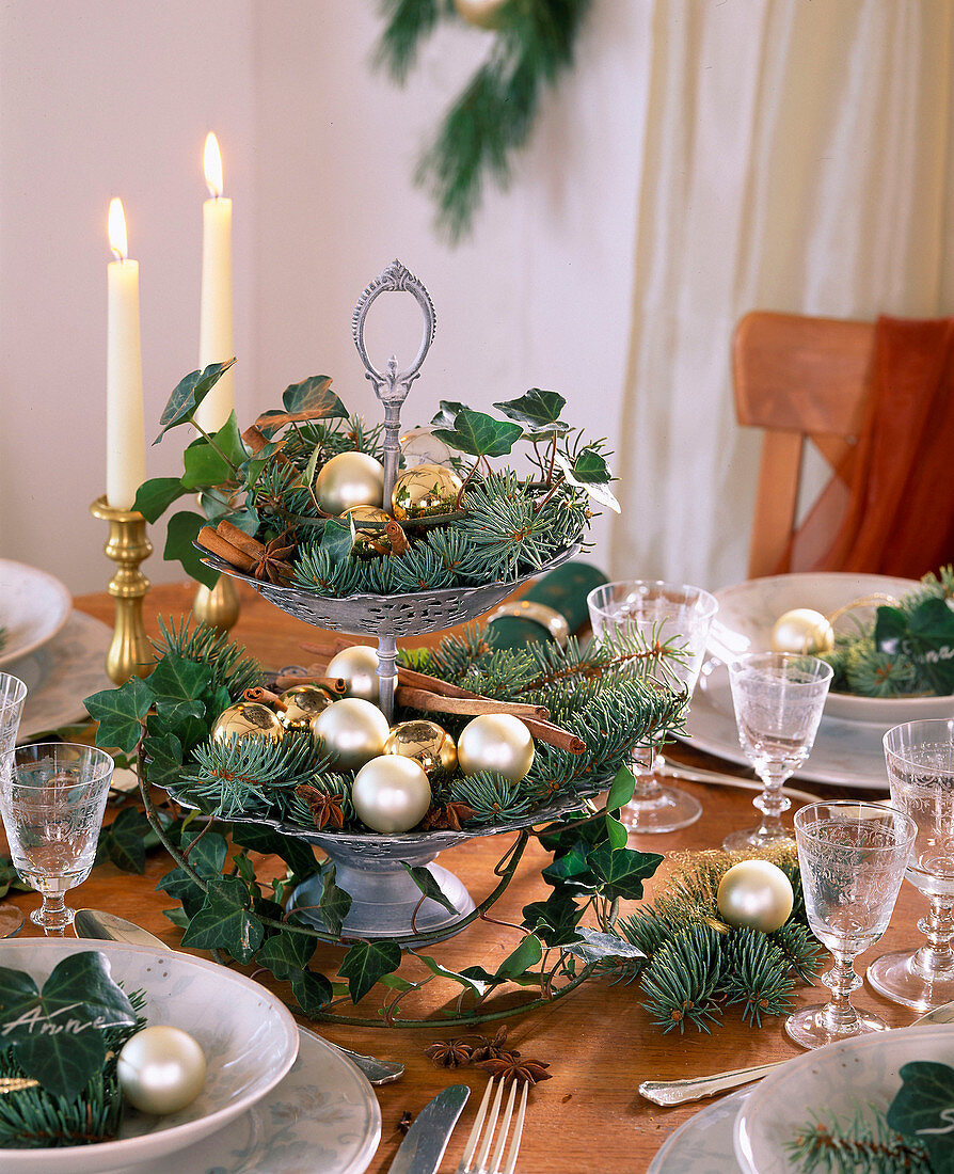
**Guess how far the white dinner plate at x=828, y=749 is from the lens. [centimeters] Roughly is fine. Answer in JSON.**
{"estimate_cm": 132}

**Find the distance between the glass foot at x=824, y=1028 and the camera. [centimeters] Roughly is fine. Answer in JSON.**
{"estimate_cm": 100}

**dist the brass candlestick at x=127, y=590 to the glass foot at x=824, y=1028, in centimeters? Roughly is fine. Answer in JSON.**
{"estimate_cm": 56}

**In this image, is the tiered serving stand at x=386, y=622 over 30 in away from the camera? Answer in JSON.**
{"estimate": true}

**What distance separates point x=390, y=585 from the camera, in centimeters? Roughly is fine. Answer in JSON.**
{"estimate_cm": 99}

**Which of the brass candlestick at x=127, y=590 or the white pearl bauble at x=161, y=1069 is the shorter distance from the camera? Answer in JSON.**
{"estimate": "white pearl bauble"}

